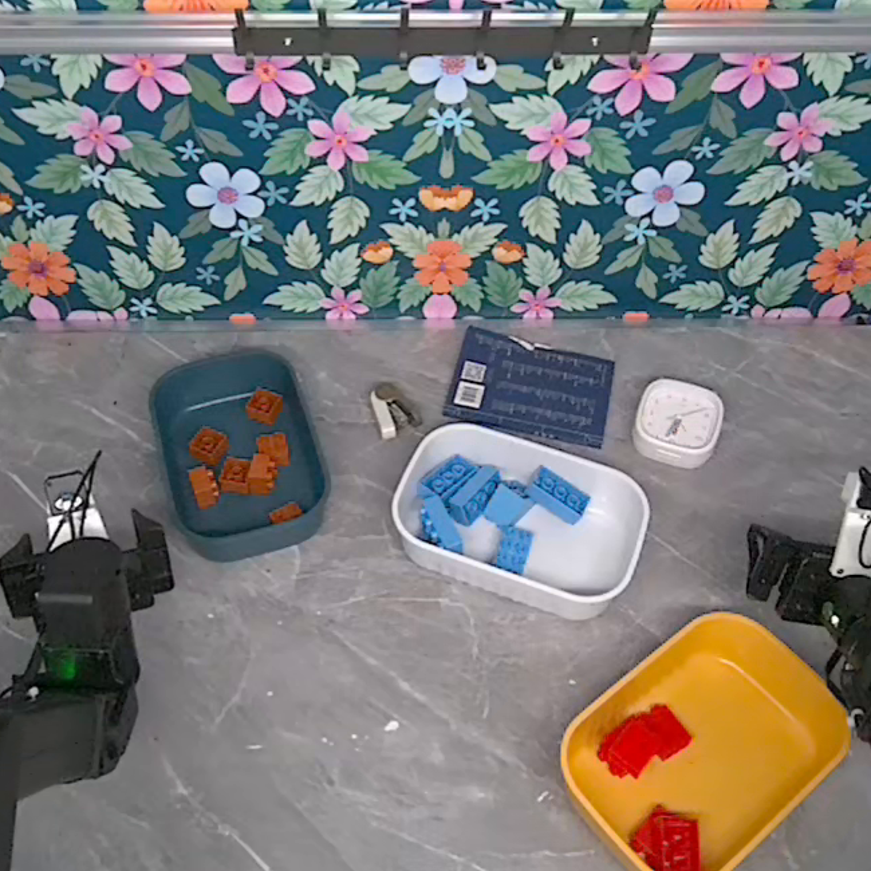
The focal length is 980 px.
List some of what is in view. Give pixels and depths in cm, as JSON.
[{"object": "small beige metal clip", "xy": [387, 401], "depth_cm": 112.2}, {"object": "dark blue printed card", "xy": [507, 381], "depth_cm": 115.1}]
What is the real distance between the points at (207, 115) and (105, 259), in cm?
24.1
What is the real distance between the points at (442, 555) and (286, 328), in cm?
42.0
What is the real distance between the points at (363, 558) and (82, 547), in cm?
34.8
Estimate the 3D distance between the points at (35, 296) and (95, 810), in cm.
64.3
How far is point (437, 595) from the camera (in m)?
0.987
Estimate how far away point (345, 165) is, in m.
1.085
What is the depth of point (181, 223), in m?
1.142
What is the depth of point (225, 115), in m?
1.037
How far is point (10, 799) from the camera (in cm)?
49.7
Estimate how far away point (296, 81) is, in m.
1.003
